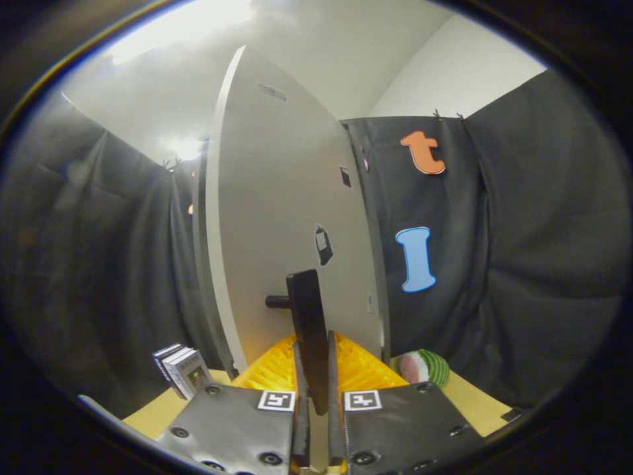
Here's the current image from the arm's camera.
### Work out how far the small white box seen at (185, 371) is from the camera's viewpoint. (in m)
0.49 m

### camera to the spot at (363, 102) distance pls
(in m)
1.94 m

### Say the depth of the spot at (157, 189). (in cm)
101 cm

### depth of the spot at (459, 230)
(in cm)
83 cm

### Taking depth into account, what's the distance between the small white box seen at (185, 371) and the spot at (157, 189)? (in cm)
112 cm

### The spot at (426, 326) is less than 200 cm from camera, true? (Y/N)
Y

